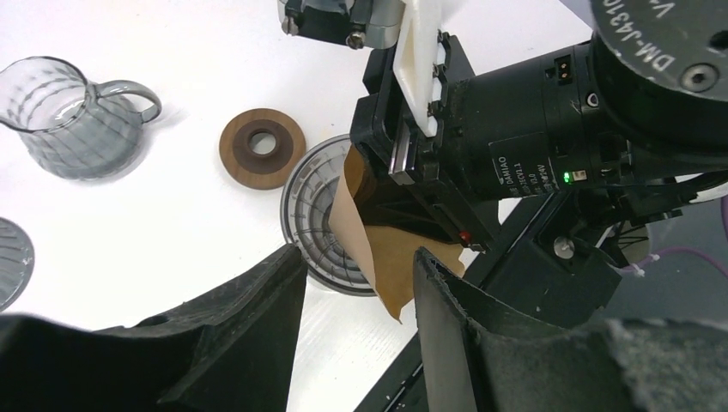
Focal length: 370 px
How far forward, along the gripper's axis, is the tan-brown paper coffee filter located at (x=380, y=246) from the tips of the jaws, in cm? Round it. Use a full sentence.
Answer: Moving straight along its axis, the tool tip reaches the level of the tan-brown paper coffee filter located at (x=380, y=246) after 5 centimeters.
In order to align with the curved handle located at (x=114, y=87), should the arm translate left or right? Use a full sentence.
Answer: Aligning the TCP with the curved handle located at (x=114, y=87) requires a shift to the left.
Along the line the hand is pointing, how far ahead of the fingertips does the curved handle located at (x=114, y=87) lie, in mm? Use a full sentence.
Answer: Along the tool axis, the curved handle located at (x=114, y=87) sits beyond the tool tip by 229 millimeters.
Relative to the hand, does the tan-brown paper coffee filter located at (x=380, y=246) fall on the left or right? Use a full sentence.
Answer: To bring the tool in line with the tan-brown paper coffee filter located at (x=380, y=246), nudge it right.
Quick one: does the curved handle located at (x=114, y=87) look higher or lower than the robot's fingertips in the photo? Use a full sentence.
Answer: The curved handle located at (x=114, y=87) is higher in the photo.
